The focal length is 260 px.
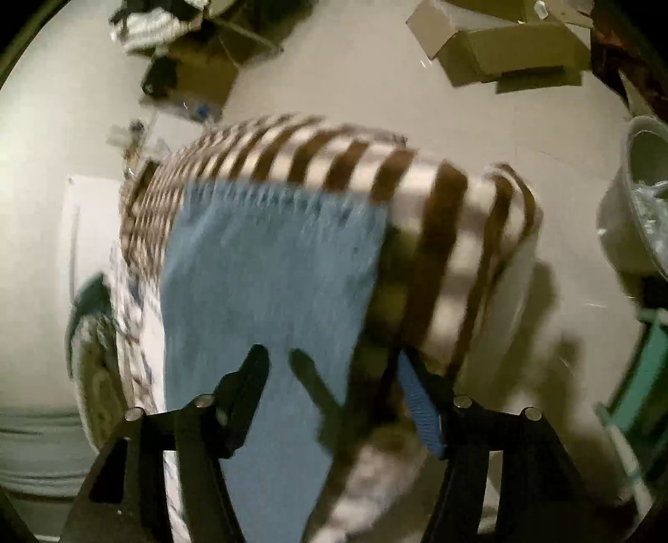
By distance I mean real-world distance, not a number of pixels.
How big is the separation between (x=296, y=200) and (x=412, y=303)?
72 mm

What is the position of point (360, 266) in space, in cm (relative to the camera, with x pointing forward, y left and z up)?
(10.0, -1.1, 1.0)

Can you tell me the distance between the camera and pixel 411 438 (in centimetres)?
10.5

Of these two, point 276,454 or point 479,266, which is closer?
point 479,266

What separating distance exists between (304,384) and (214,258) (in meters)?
0.095

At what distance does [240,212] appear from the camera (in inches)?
5.44

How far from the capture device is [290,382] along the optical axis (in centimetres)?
12.2

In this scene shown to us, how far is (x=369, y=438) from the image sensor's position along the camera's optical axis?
0.112 metres

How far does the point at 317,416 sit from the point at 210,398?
0.062 meters

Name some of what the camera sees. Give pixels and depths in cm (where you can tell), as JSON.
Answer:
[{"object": "pants", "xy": [266, 275], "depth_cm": 12.9}, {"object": "white bucket", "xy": [629, 201]}]

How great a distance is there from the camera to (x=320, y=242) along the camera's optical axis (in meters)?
0.112

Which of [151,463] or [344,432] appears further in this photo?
[344,432]

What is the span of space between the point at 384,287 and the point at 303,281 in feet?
0.121

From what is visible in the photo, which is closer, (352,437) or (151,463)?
(151,463)

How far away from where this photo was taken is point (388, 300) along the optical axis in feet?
0.343

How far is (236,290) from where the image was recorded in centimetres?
14.0

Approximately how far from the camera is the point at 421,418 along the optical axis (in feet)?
0.247

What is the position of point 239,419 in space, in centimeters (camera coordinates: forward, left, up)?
(7.1, 3.0, -4.1)
